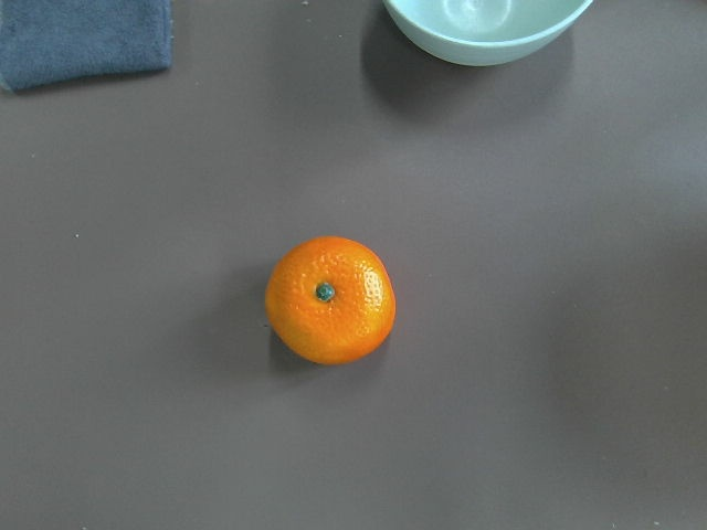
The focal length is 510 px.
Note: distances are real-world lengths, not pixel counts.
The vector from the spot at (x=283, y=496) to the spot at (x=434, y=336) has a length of 12.9 centimeters.
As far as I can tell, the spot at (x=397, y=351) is 30.7 centimeters from the camera.
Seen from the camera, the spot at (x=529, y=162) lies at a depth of 31.9 centimeters.
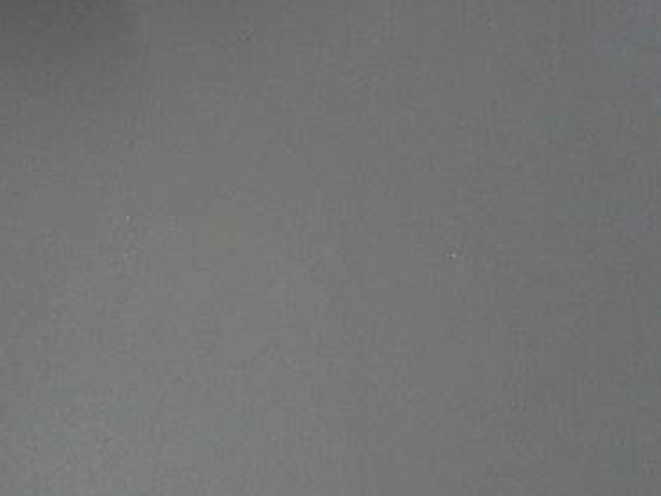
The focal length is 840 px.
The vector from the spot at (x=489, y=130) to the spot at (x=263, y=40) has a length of 10.7 centimeters.
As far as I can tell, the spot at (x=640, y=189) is 37.0 centimeters from the camera.
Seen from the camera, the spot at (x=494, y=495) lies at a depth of 39.5 centimeters.
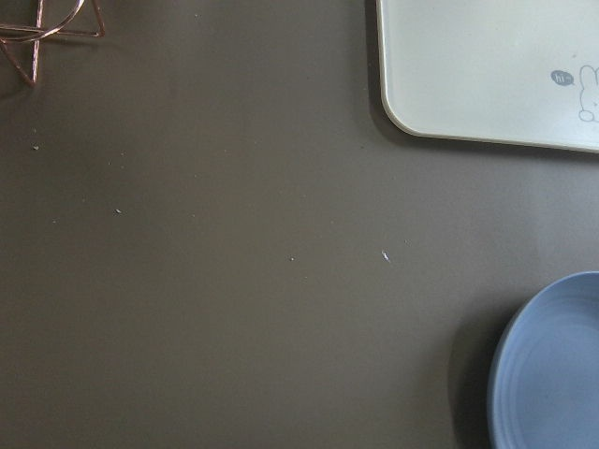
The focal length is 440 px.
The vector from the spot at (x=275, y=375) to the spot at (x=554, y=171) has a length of 31.7 centimeters.
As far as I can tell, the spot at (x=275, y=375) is 30.9 centimeters from the camera.
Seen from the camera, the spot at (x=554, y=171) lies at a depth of 40.9 centimeters.
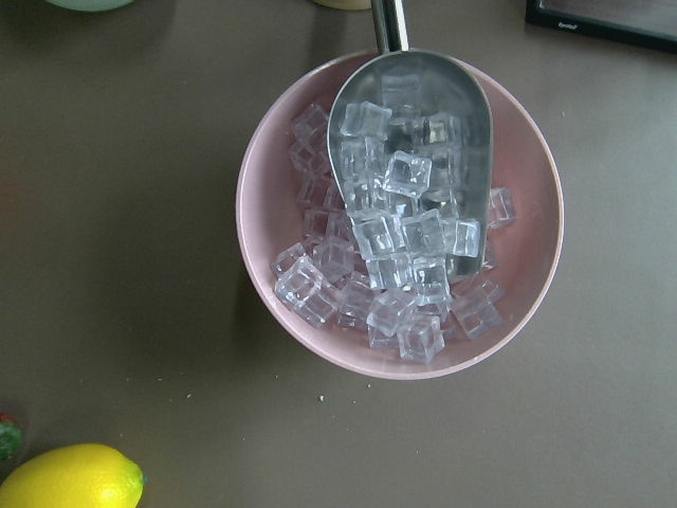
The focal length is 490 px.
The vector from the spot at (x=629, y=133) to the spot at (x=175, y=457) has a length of 45.2 centimeters.
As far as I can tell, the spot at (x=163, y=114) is 38.3 centimeters from the camera.
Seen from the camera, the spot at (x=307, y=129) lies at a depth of 32.1 centimeters.
